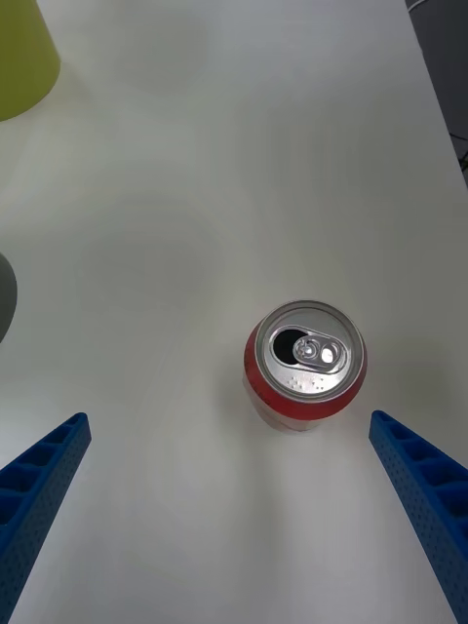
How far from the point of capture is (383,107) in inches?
16.02

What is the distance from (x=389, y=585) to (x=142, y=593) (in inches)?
6.60

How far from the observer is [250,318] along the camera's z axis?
33.2 cm

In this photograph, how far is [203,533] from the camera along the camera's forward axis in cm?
27.4

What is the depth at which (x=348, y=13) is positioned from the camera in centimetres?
46.8

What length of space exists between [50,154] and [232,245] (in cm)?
24.1

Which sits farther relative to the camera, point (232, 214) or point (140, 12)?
point (140, 12)

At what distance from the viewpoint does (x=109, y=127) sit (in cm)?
43.1

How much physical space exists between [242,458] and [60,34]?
573 millimetres

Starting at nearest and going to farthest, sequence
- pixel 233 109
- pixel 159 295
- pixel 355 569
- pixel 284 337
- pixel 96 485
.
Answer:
pixel 284 337 → pixel 355 569 → pixel 96 485 → pixel 159 295 → pixel 233 109

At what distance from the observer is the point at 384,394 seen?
0.298 metres

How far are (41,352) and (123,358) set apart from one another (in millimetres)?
76

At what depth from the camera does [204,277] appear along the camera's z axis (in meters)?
0.350

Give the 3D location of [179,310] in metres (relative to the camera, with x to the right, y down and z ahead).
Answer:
(-0.047, -0.003, 0.340)

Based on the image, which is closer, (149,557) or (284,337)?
(284,337)

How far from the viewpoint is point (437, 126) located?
390 mm

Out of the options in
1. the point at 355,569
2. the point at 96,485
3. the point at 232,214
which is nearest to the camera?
the point at 355,569

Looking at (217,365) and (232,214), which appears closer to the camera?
(217,365)

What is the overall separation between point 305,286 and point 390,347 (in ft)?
0.285

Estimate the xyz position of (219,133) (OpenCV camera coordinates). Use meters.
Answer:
(-0.014, -0.196, 0.413)

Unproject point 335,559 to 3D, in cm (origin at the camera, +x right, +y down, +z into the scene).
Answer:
(7.1, 16.8, 26.1)

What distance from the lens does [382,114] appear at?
1.322 ft

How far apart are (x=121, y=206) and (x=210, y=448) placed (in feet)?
0.824
